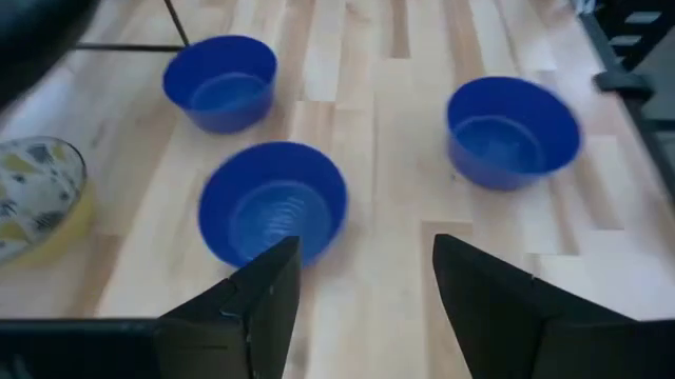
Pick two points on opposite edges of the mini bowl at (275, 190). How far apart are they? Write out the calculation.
Actual span ≈ 12.0 cm
Opposite edges: (199, 205), (346, 203)
Span in the image = √((346 - 199)² + (205 - 203)²) = 147 px
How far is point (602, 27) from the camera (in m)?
0.602
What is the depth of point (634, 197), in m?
0.320
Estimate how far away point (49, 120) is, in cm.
38.9
